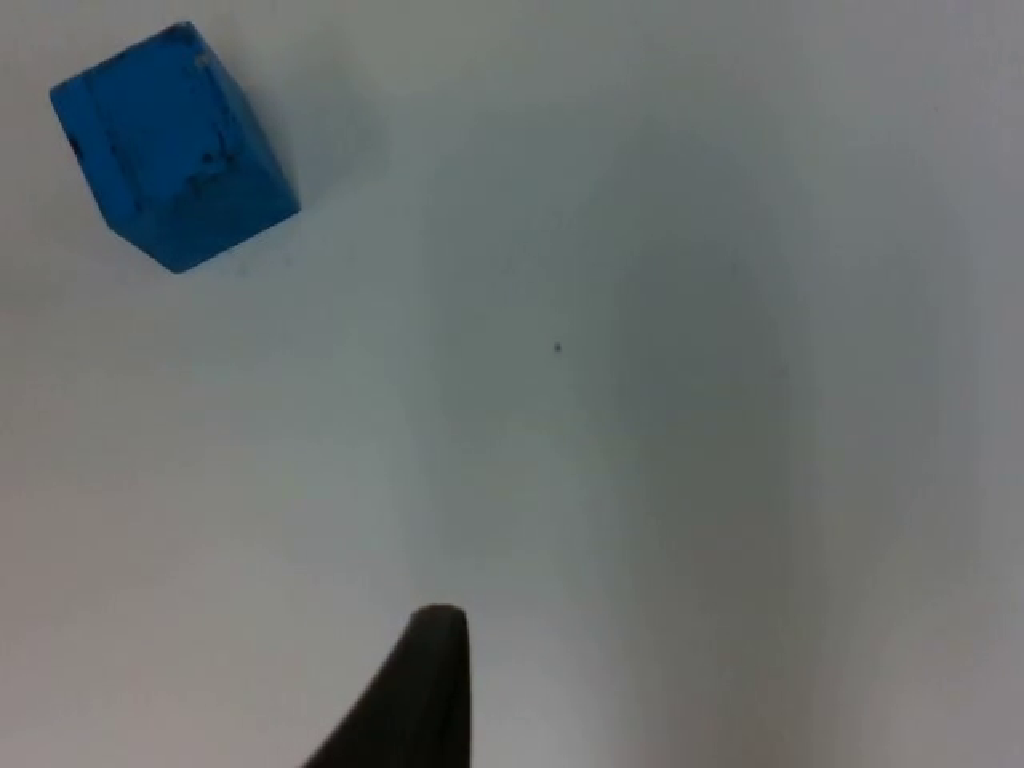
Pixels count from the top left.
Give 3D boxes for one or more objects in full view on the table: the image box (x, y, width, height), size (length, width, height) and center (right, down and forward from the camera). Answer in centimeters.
1. blue cube block: [51, 22, 248, 250], [5.1, 5.0, 5.2], [-10.4, -7.3, 32.0] cm

